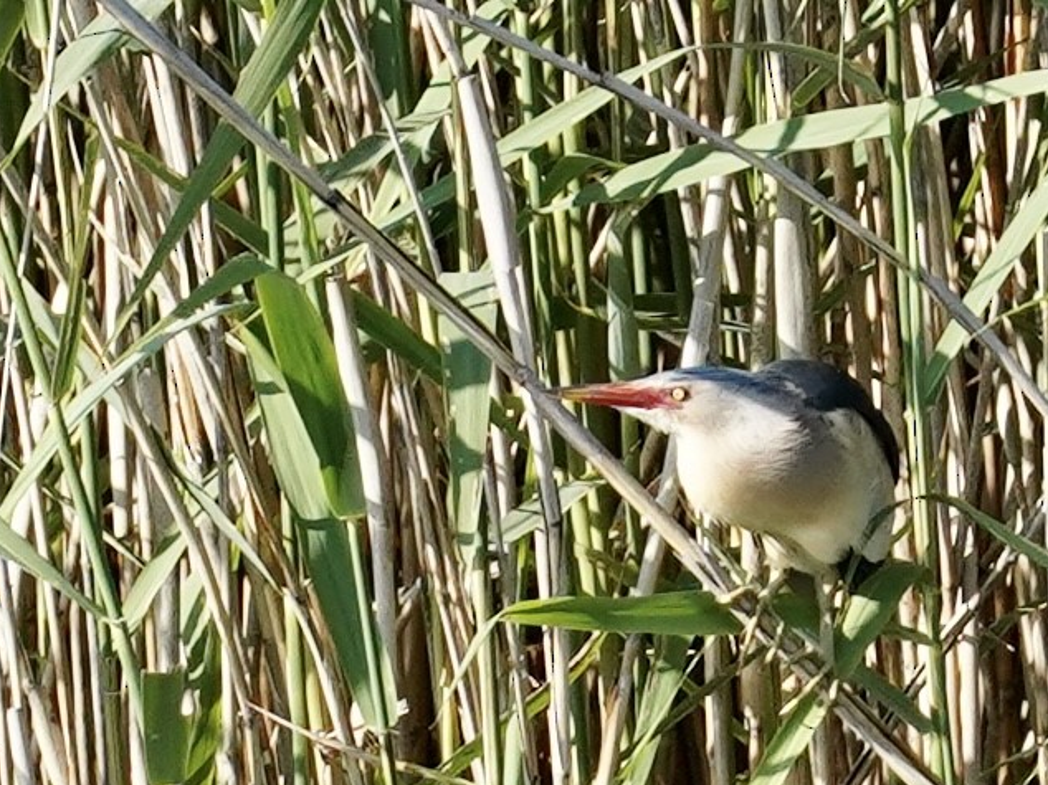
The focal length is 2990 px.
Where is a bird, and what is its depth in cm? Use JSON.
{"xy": [776, 455], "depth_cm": 155.6}
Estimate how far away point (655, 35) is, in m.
1.63
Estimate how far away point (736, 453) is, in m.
1.53
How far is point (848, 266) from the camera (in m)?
1.69
